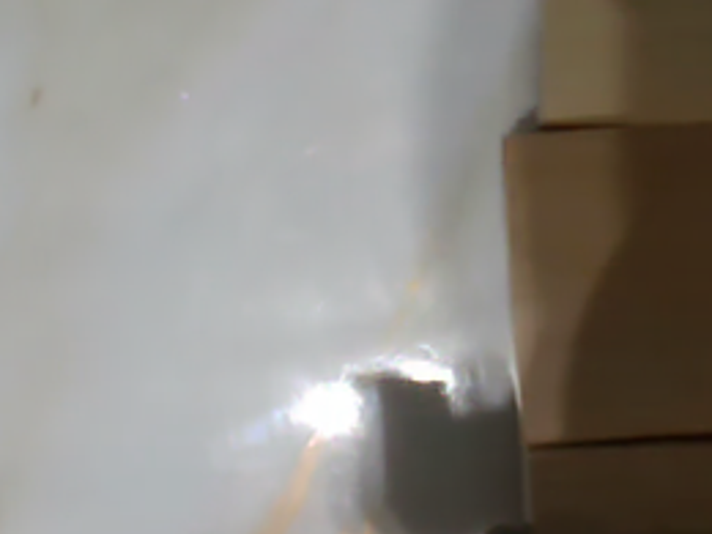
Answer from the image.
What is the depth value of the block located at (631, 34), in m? 0.204m
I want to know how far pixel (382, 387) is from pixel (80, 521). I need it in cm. 6.4cm
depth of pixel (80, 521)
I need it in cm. 24.6cm
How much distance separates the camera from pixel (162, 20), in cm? 24.1cm
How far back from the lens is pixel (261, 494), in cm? 24.3cm
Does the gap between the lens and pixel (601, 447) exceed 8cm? yes
